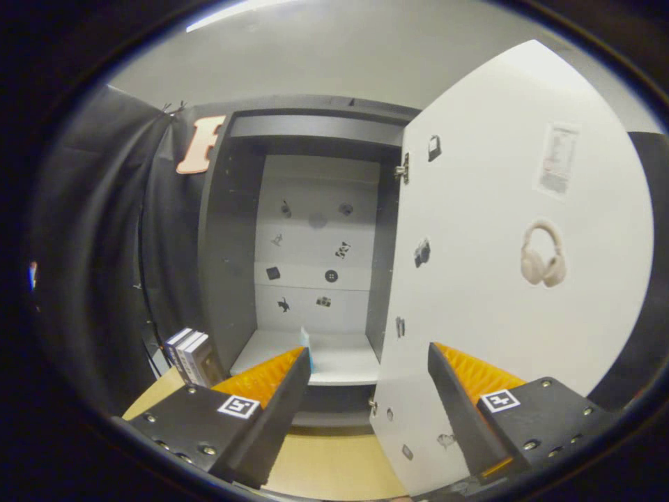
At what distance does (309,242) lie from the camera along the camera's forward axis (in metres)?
0.669

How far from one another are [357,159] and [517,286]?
0.628 m

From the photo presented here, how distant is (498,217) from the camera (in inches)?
6.36

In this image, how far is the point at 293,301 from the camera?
2.201 ft

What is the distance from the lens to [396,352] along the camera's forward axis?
0.365m

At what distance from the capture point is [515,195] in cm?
14.0

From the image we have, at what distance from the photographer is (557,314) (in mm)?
91

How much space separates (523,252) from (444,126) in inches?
9.08

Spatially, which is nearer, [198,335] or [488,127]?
[488,127]

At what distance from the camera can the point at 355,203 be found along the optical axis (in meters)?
0.667

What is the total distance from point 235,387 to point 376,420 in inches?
21.04

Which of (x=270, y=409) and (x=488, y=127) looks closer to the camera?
(x=270, y=409)

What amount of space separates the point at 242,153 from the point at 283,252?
13.50 inches

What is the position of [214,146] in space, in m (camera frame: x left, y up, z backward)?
(0.244, 0.235, -0.362)

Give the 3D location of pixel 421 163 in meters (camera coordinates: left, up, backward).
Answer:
(-0.132, 0.160, -0.316)

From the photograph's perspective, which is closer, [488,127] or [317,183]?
[488,127]

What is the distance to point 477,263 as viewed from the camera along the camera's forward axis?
189 millimetres
